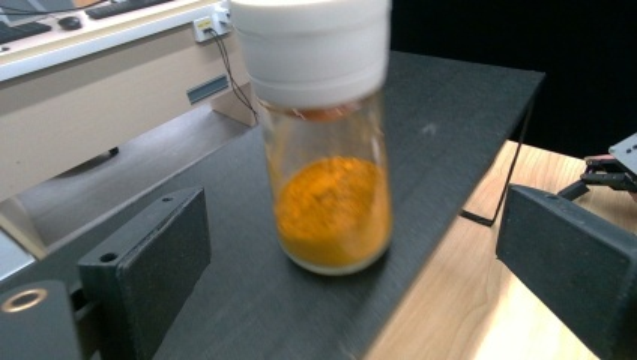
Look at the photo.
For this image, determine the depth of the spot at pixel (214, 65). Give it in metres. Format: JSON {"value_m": 1.439}
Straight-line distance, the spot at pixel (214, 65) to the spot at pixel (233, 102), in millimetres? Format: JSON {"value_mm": 485}
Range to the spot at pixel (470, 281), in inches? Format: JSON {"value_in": 14.0}
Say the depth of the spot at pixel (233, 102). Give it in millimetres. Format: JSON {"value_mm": 1920}
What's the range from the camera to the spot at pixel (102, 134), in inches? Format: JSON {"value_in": 48.3}
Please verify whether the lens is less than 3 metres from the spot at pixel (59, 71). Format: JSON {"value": true}
